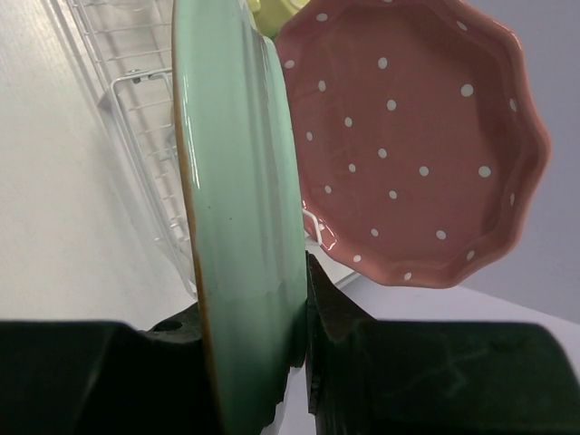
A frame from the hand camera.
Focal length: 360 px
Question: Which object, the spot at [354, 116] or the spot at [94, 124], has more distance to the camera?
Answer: The spot at [94, 124].

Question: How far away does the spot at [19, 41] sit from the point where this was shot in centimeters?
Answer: 36.1 cm.

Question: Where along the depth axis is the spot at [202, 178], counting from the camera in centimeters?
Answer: 6.8 cm.

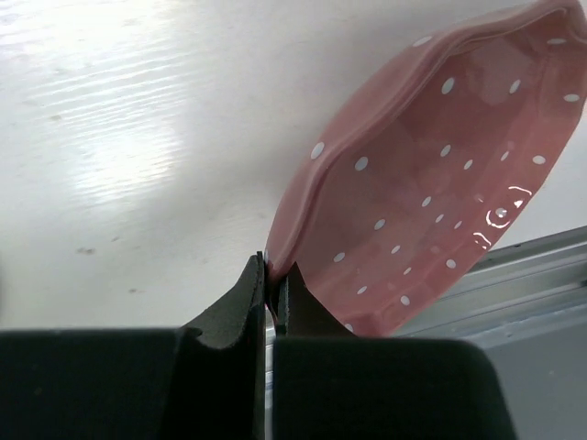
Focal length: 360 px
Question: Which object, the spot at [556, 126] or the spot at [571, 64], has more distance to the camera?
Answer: The spot at [556, 126].

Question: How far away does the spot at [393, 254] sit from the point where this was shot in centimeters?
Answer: 20.5 cm.

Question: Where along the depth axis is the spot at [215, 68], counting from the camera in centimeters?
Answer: 18.9 cm.

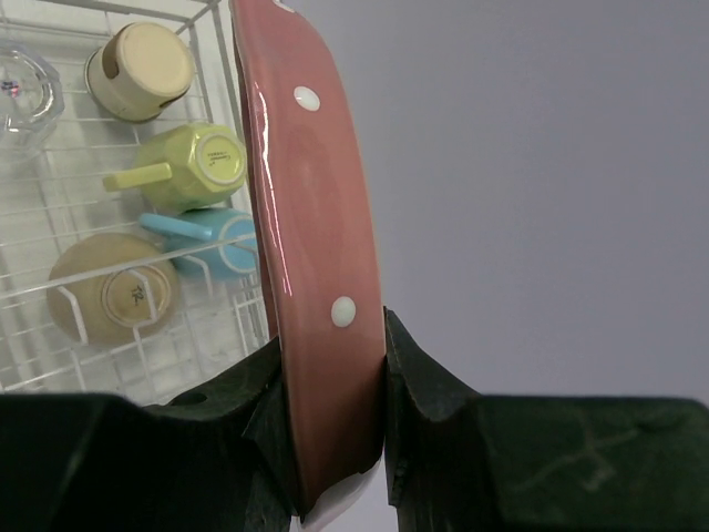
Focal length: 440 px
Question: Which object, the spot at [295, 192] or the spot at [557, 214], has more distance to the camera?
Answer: The spot at [557, 214].

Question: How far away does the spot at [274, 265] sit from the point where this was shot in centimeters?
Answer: 9.0 cm.

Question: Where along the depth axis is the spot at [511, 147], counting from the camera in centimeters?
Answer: 44.3 cm.

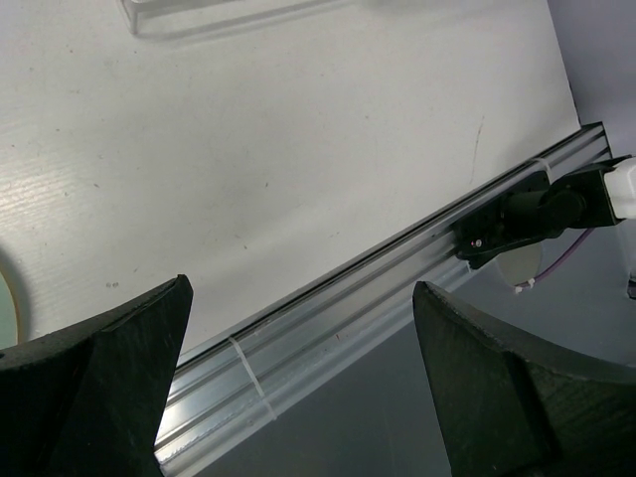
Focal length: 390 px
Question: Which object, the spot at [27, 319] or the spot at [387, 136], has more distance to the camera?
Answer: The spot at [387, 136].

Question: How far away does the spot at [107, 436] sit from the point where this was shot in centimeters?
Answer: 9.1 cm.

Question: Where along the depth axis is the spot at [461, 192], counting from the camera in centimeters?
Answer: 50.9 cm.

